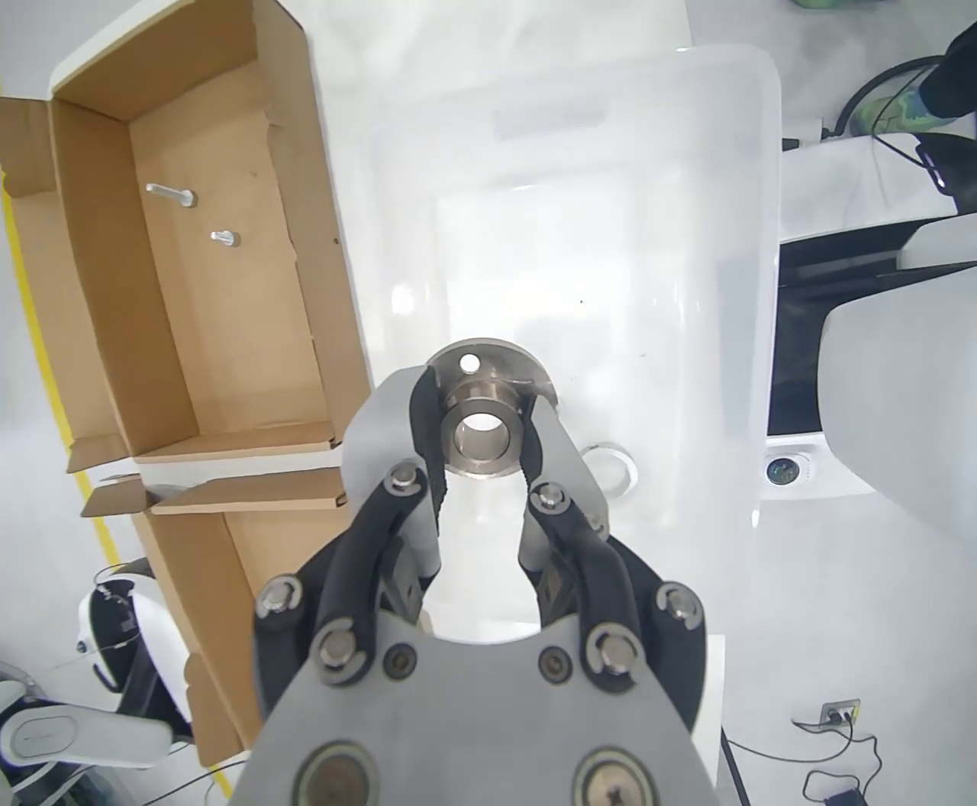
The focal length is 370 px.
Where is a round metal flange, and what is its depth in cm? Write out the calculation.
Location: (486, 378)
Edge pixels: (485, 339), (508, 474)
Size in the image = sqrt((508 - 485)^2 + (474 - 339)^2) = 137 px
Physical size: about 4.9 cm
Depth = focal length * physical size / size in the image = 370 * 4.9 / 137 = 13.2 cm
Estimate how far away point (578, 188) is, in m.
0.253
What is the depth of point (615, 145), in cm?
24.2
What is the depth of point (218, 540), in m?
0.380
